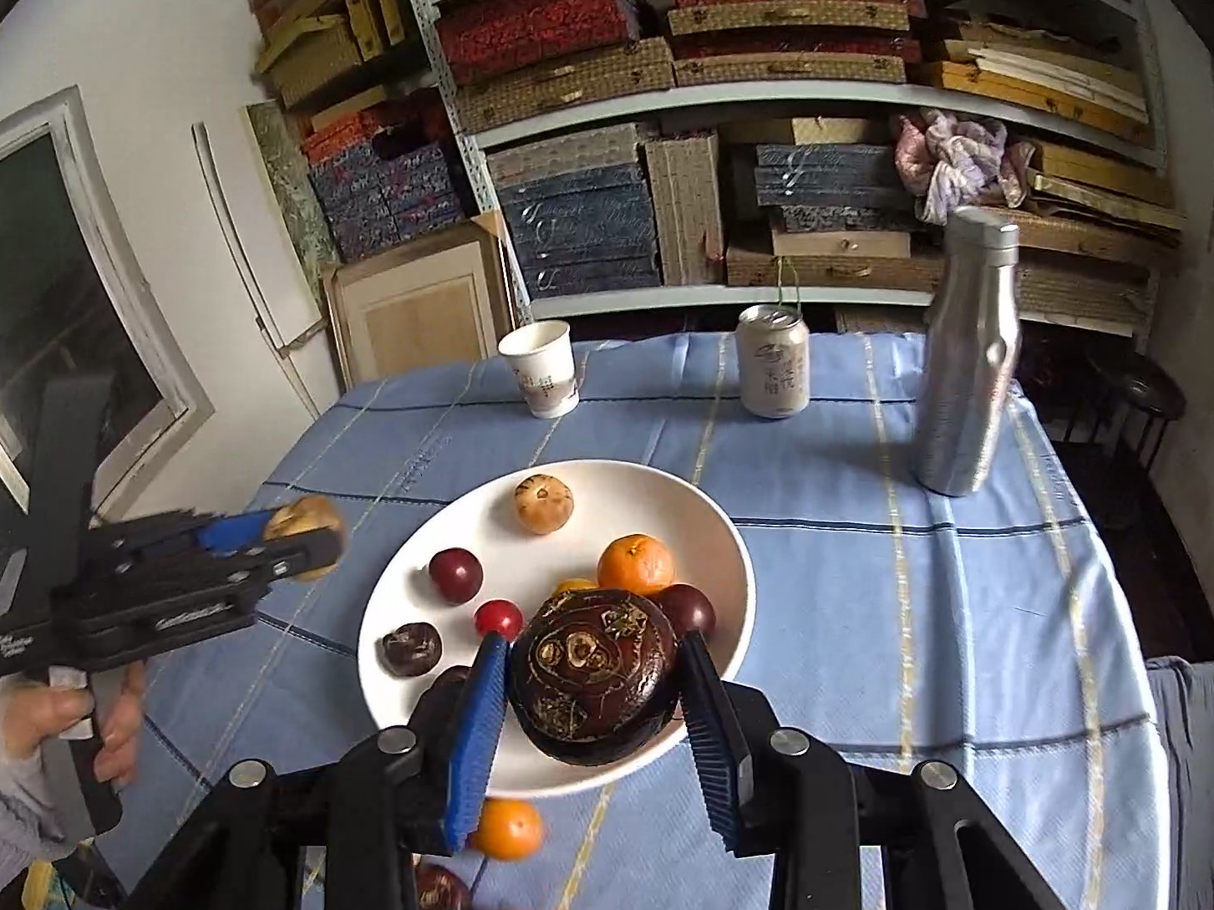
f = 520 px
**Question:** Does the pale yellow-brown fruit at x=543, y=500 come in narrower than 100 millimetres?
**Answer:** yes

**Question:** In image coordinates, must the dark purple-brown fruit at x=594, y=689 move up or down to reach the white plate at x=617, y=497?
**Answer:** up

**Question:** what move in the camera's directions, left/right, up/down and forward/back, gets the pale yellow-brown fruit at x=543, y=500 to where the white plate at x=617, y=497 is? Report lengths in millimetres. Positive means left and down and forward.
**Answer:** -54, -3, 13

